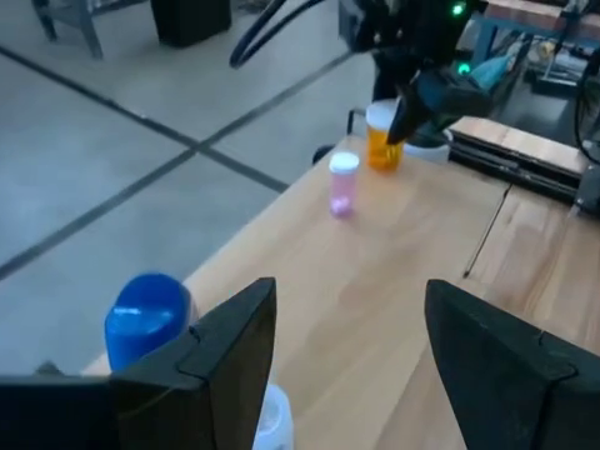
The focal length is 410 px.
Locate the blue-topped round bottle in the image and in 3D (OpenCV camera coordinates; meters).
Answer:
(149, 316), at (-0.079, 0.048, 0.217)

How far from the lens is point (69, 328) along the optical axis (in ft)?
4.686

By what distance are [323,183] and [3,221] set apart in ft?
6.197

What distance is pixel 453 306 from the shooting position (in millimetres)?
88

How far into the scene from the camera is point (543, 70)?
2.357 meters

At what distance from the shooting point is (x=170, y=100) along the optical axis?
259.0 cm

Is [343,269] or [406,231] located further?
[406,231]

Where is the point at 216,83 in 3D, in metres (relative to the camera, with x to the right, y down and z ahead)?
(-0.557, -0.957, 2.765)

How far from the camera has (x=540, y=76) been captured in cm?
235.6

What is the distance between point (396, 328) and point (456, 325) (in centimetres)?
24.0

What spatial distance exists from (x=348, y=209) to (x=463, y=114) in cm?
15.4

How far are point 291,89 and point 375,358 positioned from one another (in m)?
2.604

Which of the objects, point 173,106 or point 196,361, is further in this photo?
point 173,106

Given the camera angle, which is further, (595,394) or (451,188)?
(451,188)

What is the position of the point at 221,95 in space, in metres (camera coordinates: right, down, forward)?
(-0.499, -0.833, 2.637)

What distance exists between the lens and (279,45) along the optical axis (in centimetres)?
322.7

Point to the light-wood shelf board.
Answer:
(420, 270)

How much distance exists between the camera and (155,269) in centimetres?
160.8

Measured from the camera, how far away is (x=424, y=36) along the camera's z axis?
1.206 ft
